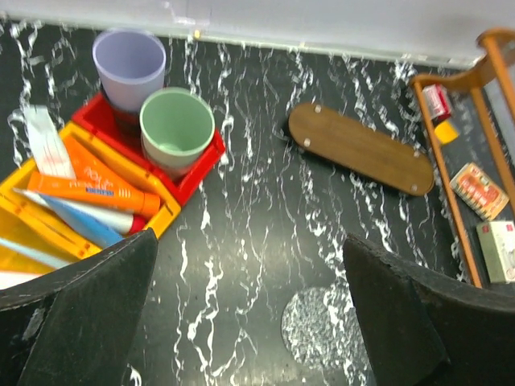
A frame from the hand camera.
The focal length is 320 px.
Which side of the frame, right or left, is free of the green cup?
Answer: right
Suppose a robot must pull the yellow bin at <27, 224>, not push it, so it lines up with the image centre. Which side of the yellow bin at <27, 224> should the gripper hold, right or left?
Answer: right
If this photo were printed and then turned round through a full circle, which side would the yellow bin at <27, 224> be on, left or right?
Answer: left
